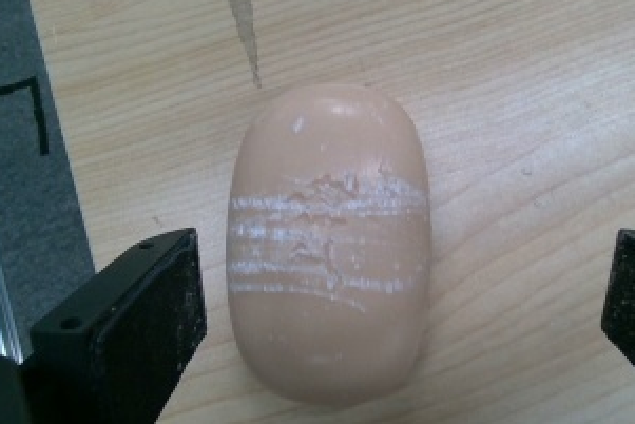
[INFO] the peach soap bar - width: 5.6 centimetres
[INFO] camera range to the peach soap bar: 11.9 centimetres
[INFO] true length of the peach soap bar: 8.9 centimetres
